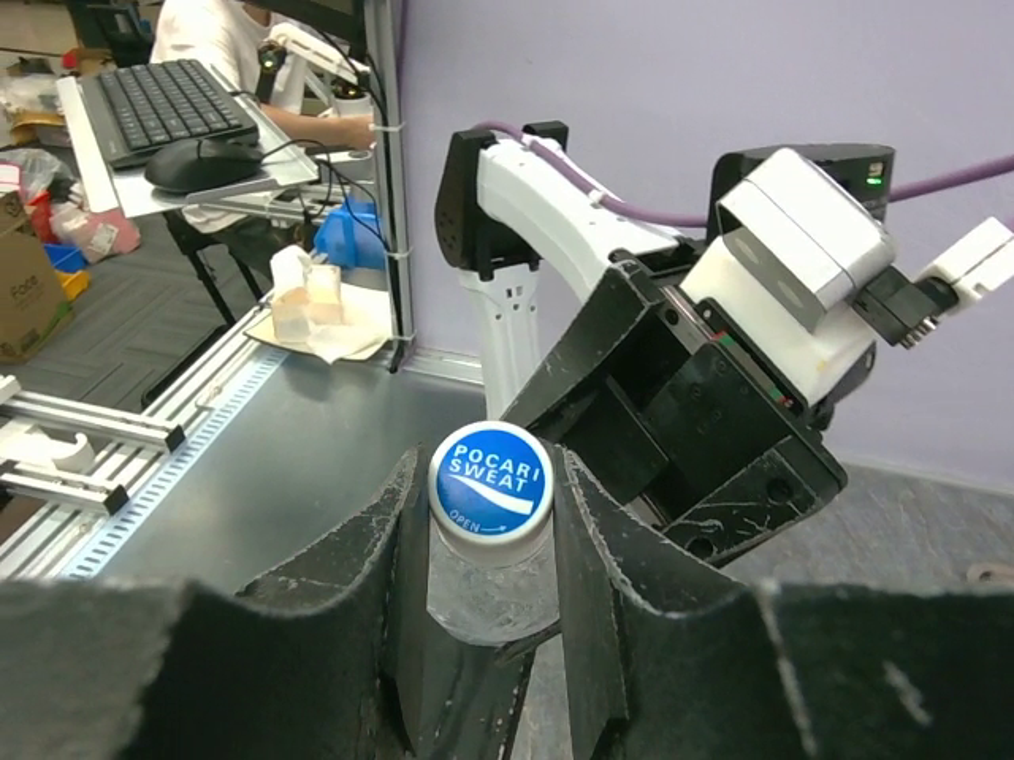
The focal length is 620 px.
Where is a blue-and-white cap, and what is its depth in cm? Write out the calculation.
Pixel: (491, 467)
Edges: (491, 421), (491, 564)
Size in the image = 564 - 421 = 143 px
Actual size ≈ 3.2 cm
Depth = focal length · actual size / size in the image = 620 · 3.2 / 143 = 13.9 cm
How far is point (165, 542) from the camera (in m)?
0.697
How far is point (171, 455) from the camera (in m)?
0.799
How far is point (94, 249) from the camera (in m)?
2.750
